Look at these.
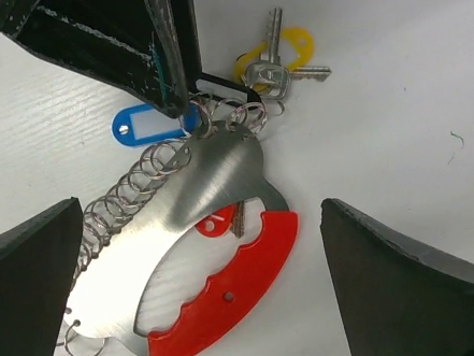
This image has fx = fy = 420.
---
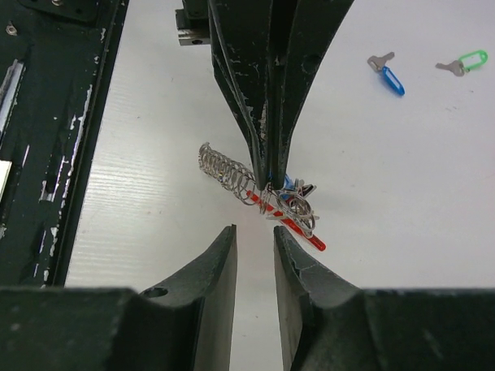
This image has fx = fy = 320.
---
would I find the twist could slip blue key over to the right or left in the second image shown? right
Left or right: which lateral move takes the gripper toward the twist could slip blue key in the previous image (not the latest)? left
